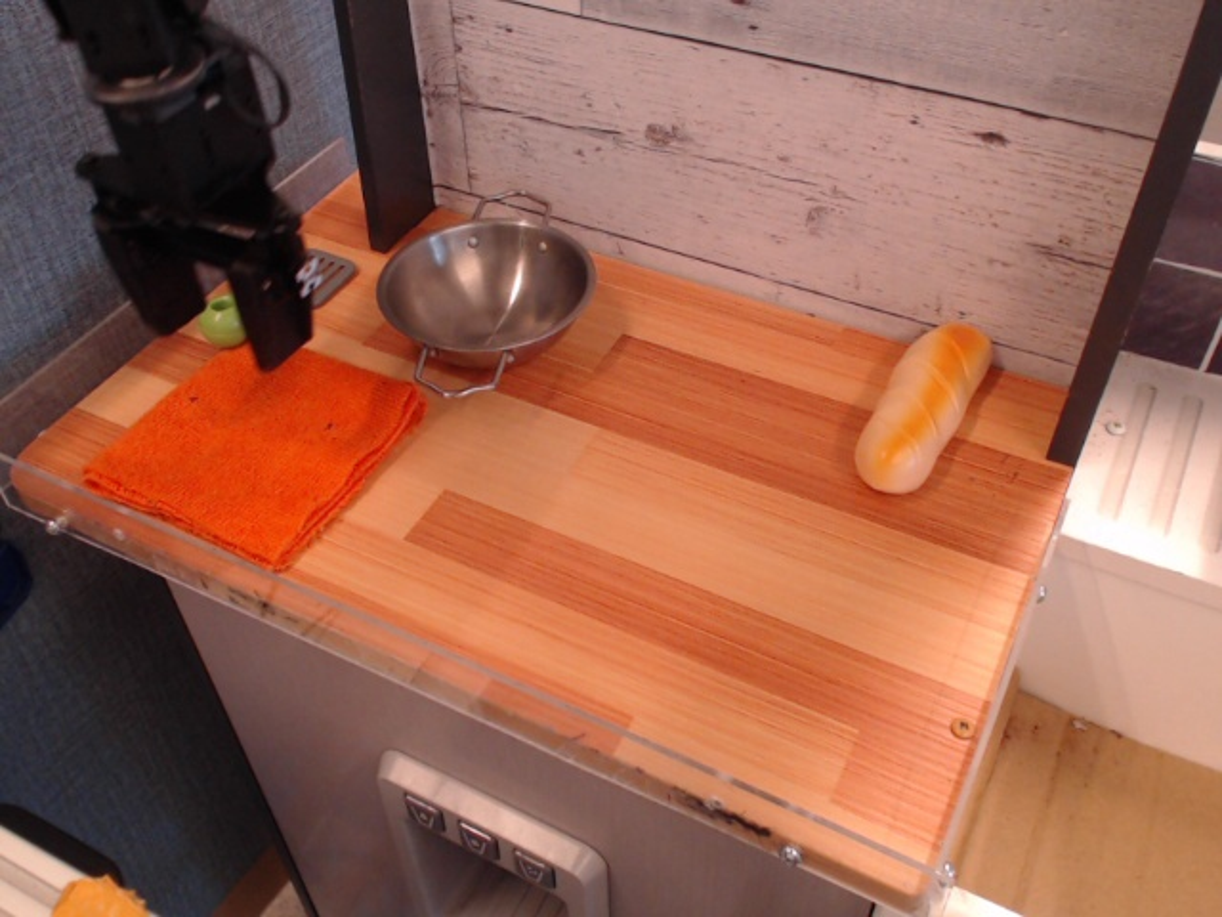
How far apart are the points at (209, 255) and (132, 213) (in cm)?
3.8
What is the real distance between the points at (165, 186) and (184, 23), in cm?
5.5
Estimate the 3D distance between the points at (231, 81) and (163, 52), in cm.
3.4
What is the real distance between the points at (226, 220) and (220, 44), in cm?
6.0
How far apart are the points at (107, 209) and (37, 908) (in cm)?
26.6
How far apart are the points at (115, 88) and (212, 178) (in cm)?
4.4
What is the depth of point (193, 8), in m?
0.373
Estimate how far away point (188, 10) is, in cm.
37.0
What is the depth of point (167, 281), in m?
0.457
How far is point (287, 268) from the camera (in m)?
0.409
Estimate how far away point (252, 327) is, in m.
0.427
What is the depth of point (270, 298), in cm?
41.3
